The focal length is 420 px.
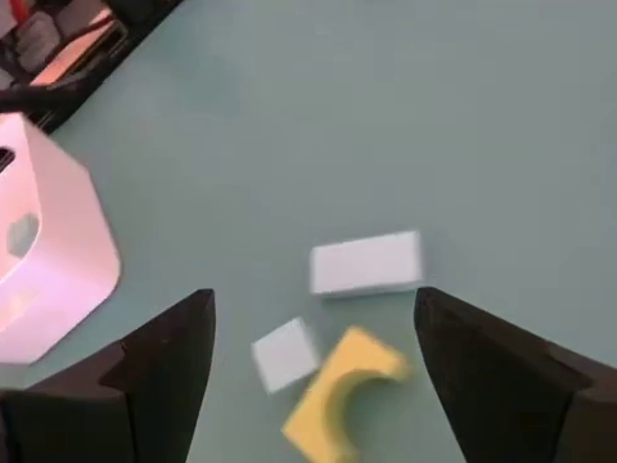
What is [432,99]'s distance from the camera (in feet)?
0.92

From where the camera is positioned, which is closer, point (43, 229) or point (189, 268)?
point (43, 229)

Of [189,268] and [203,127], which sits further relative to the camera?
[203,127]

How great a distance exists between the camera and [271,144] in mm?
323

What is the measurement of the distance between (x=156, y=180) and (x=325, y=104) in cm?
16.2

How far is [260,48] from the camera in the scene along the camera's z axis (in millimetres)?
383

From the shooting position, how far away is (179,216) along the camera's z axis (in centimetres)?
32.9

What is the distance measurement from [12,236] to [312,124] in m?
0.31

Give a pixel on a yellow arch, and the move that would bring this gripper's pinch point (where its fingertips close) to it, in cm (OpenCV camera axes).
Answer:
[342,378], offset (1.5, 5.1, 9.0)

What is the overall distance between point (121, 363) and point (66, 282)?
0.25 metres

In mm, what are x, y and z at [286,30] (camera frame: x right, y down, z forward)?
(-21, -184, 379)

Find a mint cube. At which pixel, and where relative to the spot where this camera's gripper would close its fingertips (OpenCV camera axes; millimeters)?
(284, 354), offset (-14, 44, 104)

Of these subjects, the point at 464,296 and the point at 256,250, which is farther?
the point at 256,250

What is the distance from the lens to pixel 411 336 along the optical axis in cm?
22.0

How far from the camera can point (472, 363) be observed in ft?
0.27

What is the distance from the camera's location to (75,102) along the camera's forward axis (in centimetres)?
46.8

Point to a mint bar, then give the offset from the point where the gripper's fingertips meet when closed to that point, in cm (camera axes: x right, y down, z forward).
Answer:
[365, 263], offset (3.0, -0.2, 12.3)

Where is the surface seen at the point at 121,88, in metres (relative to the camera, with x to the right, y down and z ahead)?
(-0.212, -0.163, 0.454)

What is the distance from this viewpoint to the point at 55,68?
1.765 ft
